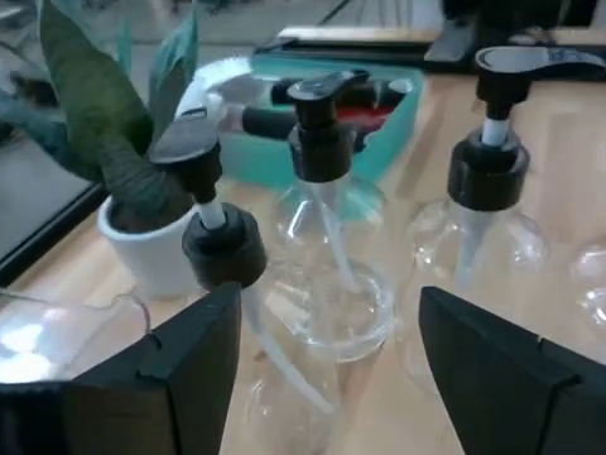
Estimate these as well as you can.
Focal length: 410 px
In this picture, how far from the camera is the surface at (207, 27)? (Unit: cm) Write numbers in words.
three hundred forty-eight centimetres
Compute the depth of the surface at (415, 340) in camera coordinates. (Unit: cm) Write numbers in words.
thirty-one centimetres
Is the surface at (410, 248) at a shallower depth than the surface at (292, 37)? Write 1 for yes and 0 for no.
1
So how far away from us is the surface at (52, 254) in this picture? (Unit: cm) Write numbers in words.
forty-three centimetres
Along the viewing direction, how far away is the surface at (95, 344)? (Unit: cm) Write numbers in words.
thirty-four centimetres
